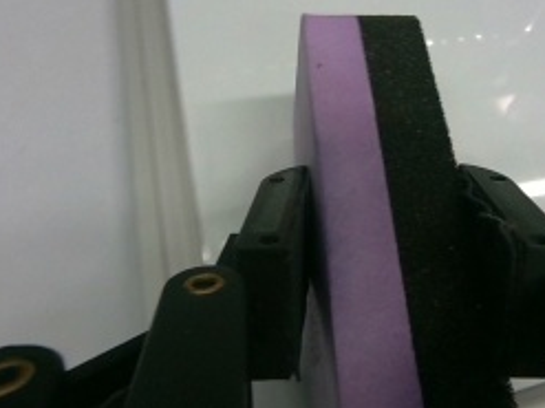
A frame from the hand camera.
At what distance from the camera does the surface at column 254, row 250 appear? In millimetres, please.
76 millimetres
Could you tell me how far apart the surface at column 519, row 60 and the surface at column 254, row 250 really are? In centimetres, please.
14.6 centimetres
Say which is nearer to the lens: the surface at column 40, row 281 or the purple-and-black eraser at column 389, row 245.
The purple-and-black eraser at column 389, row 245
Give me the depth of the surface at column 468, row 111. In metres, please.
0.160 metres
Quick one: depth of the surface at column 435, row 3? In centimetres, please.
18.3 centimetres
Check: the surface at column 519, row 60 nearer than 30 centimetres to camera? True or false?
True
